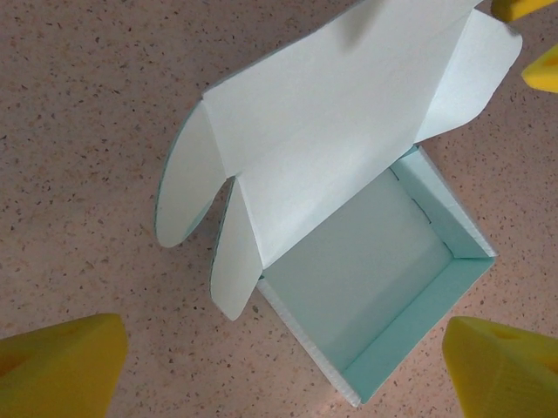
### How far past the fingertips, in the pointing direction, is the paper box at column 363, row 248? (Unit: millimeters) A rough figure will do.
Roughly 157 millimeters.

### Tell me the sideways distance I'd have to cover to line up with the paper box at column 363, row 248. (Unit: millimeters) A rough figure will do.
62 millimeters right.

